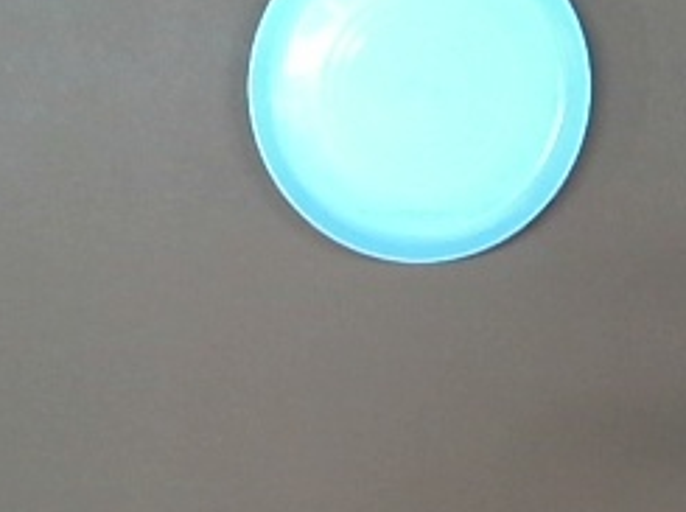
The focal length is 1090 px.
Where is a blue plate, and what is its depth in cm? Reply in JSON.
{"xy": [418, 62], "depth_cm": 59.1}
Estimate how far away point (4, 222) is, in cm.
62.5
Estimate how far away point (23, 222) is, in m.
0.625
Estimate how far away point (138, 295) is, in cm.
63.2
